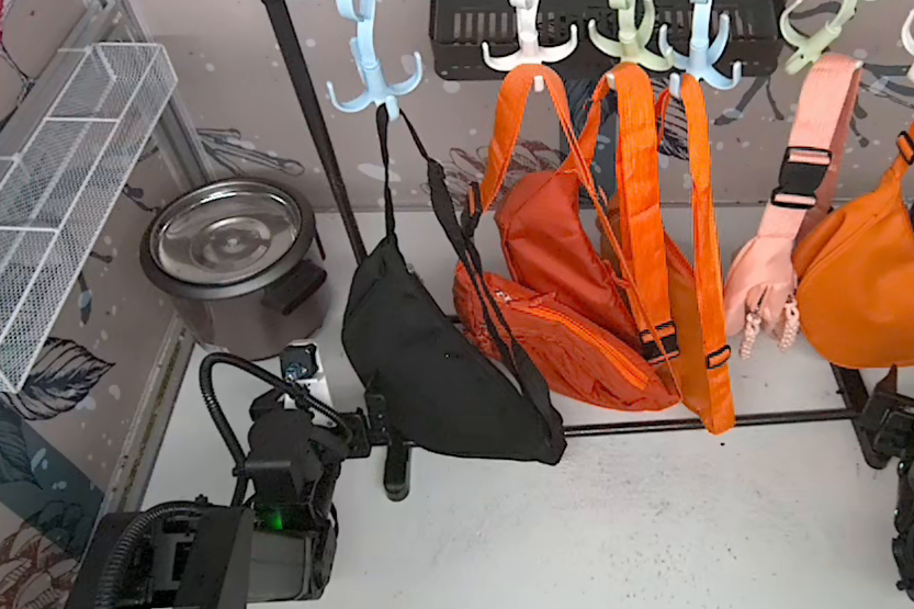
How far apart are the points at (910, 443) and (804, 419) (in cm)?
19.9
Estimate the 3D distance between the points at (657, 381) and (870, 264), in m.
0.26
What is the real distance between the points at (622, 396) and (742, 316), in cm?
16.7
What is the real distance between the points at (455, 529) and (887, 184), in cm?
60.0
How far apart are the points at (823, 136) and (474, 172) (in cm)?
62.5
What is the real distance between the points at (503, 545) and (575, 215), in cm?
38.1
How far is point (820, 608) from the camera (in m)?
0.86
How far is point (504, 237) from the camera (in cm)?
86.1
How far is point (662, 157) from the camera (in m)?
1.22
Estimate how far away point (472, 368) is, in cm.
88.8
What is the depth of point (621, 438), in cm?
97.8
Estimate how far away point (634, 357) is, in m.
0.90
